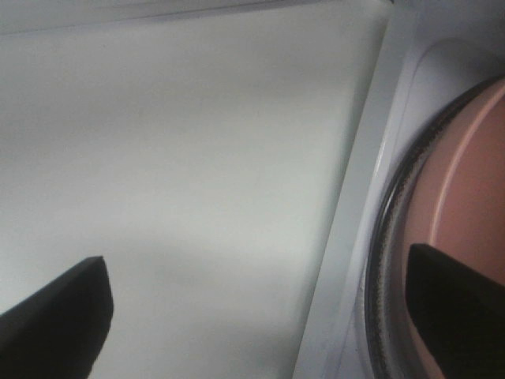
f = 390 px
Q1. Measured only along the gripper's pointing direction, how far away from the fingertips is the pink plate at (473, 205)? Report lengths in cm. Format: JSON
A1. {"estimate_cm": 9}

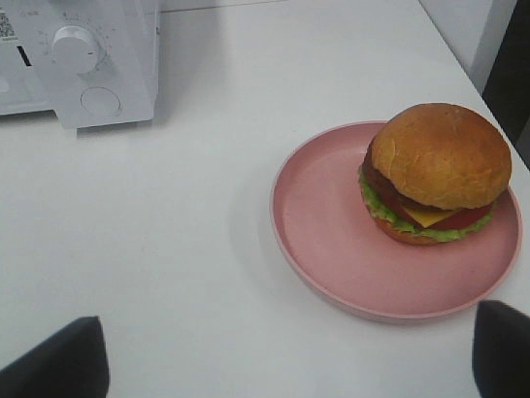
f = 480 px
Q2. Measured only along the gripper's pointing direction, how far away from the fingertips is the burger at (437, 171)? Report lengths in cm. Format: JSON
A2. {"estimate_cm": 24}

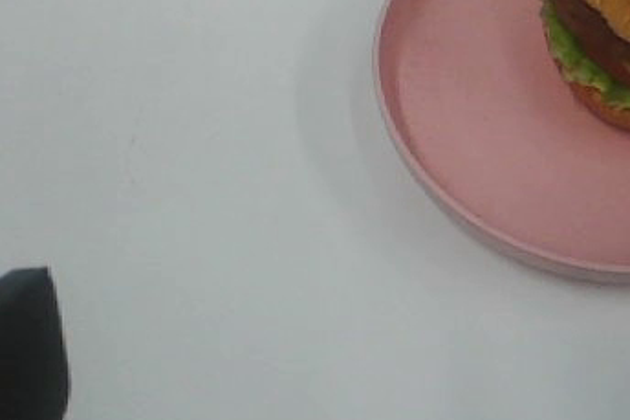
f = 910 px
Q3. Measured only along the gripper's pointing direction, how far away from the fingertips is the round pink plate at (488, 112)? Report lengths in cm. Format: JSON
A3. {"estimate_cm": 28}

